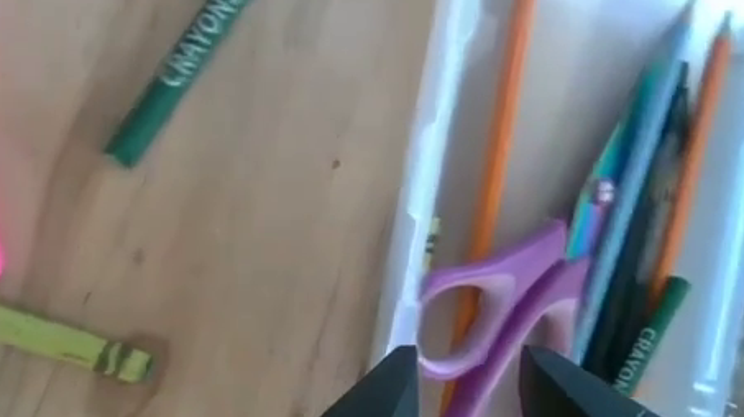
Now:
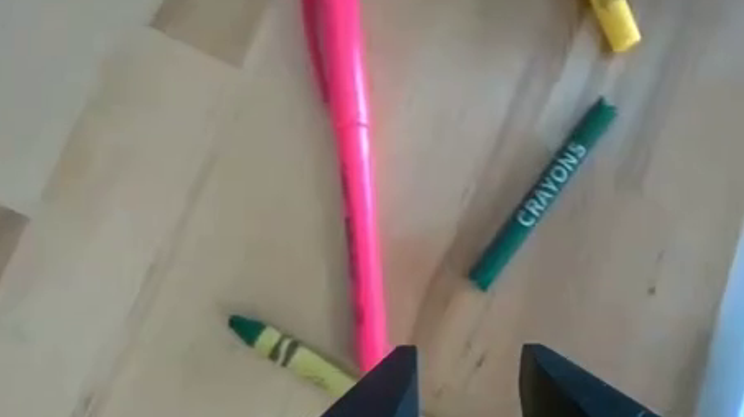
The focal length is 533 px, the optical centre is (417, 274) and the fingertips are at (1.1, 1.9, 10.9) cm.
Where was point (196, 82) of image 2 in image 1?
out of view
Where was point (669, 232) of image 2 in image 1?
[348, 97]
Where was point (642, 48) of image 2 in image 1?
out of view
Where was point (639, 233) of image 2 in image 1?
[316, 98]
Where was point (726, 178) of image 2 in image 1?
[403, 38]
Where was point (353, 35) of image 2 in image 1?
out of view
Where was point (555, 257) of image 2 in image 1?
[219, 126]
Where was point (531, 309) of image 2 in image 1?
[196, 188]
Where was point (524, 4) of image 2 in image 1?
out of view
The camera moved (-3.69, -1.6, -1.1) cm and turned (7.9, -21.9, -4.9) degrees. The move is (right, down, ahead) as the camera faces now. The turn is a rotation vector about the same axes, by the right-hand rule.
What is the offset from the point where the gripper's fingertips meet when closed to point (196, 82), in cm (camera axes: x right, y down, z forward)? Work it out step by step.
Match in image 1: out of view, so can't triangulate
Estimated depth ≈ 16.6 cm
Right of the camera = (x − centre x) × depth ÷ focal length = (196 − 417) × 16.6 ÷ 533 = -6.9 cm
Down from the camera = (y − centre y) × depth ÷ focal length = (82 − 274) × 16.6 ÷ 533 = -6.0 cm
Offset = (right, down, depth) − fingertips = (-6.9, -6.0, 16.6) − (1.1, 1.9, 10.9) = (-8.0, -7.9, 5.7) cm
Between the fingers? no
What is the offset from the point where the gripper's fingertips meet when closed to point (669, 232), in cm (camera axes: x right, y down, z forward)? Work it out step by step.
Match in image 1: (348, 97)
Lens distortion: small
Corrected for the turn = (348, 97) rotated by (-7.9, 21.9, 4.9) degrees = (566, 176)
Parallax in x = 566 − 669 = -103 px
Pixels from centre = 566 − 417 = 149 px
Depth = (focal length × move right − pixels from centre × move ahead) ÷ parallax = (533 × (-3.69) − 149 × (-1.1)) ÷ (-103) = (-1966.77 − (-163.9)) ÷ (-103) = -1802.87 ÷ (-103) = 17.5 cm
Right of the camera = (x − centre x) × depth ÷ focal length = (669 − 417) × 17.5 ÷ 533 = 8.3 cm
Down from the camera = (y − centre y) × depth ÷ focal length = (232 − 274) × 17.5 ÷ 533 = -1.4 cm
Offset = (right, down, depth) − fingertips = (8.3, -1.4, 17.5) − (1.1, 1.9, 10.9) = (7.2, -3.3, 6.6) cm
Between the fingers? no
